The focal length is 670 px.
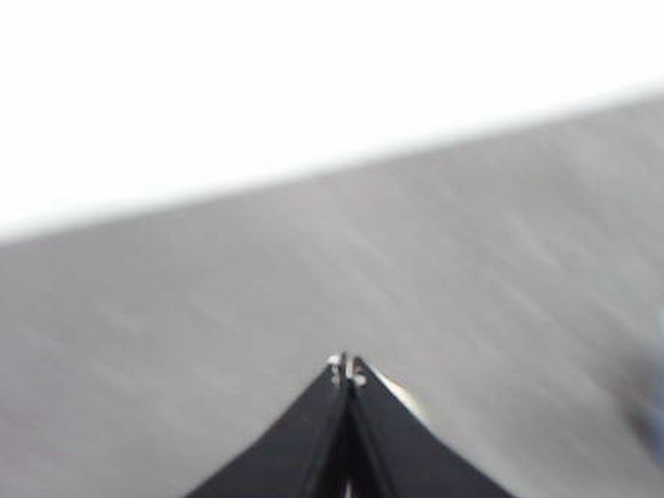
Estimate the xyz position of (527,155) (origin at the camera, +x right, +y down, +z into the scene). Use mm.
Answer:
(250, -119, 854)

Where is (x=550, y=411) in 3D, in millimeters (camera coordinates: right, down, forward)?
(166, 124, 509)

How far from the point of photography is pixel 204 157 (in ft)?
2.496

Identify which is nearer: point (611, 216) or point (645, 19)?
point (611, 216)

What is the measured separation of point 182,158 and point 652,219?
0.521 metres

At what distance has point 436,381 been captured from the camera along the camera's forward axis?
1.761 ft

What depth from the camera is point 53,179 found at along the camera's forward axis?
27.71 inches

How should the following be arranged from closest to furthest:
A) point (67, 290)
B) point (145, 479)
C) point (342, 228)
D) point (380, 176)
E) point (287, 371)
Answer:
point (145, 479)
point (287, 371)
point (67, 290)
point (342, 228)
point (380, 176)

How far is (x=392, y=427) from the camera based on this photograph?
0.326ft

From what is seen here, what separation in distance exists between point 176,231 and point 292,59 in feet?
0.747

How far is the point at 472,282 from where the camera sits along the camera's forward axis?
641 millimetres

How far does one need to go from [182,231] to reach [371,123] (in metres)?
0.272

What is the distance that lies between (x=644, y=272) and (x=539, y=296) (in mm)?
115

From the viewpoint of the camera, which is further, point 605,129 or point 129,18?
point 605,129

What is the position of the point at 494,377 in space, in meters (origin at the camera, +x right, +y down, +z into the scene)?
(0.131, 0.104, 0.538)

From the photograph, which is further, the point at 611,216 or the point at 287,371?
the point at 611,216

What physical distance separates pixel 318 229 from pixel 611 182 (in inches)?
14.22

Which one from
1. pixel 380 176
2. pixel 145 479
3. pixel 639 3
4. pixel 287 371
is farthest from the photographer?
pixel 639 3

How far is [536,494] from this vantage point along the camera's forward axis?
451mm

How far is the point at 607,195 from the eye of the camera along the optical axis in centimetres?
77.1

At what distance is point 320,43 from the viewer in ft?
2.454

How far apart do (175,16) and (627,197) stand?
0.533m

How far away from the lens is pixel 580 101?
0.957 meters
